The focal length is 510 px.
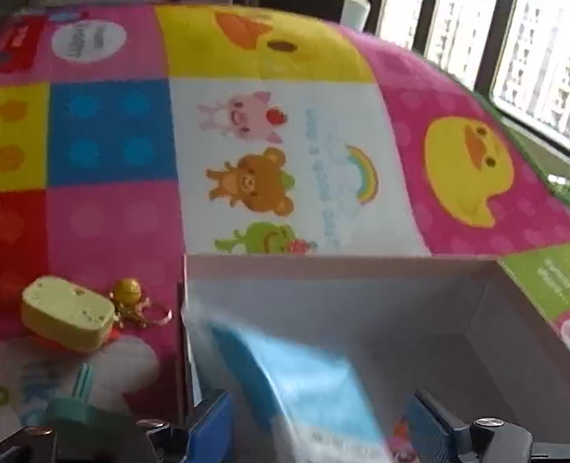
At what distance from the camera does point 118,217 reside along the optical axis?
352mm

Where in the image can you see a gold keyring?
(129, 296)

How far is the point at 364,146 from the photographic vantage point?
1.455 feet

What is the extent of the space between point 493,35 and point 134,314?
268.5 centimetres

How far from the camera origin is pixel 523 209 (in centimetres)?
48.2

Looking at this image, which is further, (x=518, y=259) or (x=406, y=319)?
(x=518, y=259)

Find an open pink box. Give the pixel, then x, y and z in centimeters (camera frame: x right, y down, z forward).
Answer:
[455,296], at (10.8, 4.1, 31.1)

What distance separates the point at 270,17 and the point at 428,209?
277 mm

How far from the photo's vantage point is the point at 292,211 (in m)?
0.400

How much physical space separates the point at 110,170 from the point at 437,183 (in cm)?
28.7

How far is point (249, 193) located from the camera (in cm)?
39.2

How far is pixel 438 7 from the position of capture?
2881 millimetres

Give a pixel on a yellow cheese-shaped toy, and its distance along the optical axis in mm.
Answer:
[68,314], 270 mm

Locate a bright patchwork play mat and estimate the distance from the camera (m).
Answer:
[290, 153], 0.416 m

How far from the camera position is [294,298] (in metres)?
0.285

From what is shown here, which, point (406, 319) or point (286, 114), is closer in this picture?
point (406, 319)

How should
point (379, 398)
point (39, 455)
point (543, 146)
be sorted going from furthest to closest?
point (543, 146), point (379, 398), point (39, 455)

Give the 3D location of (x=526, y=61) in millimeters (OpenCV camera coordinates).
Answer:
(1225, -906, 2342)

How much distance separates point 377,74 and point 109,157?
272mm

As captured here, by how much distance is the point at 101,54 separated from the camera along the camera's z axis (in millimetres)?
405

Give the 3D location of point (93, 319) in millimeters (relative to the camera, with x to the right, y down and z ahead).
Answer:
(-109, 48, 274)
